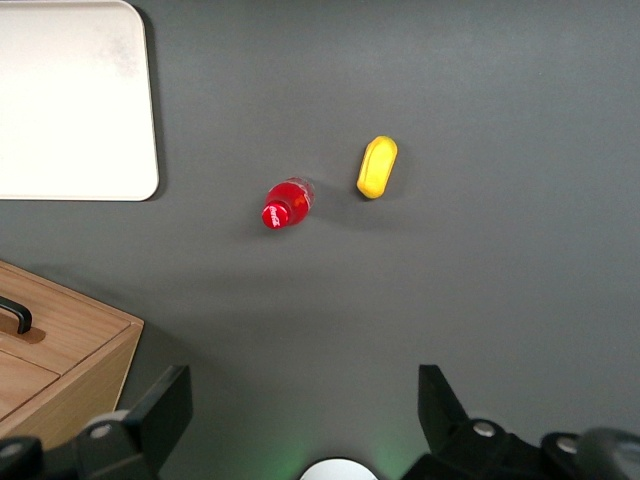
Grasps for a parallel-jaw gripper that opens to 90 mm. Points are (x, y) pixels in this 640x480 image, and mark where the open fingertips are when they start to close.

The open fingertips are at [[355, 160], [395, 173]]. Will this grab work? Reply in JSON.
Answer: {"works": true}

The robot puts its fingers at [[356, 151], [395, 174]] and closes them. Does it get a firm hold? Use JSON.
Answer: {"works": true}

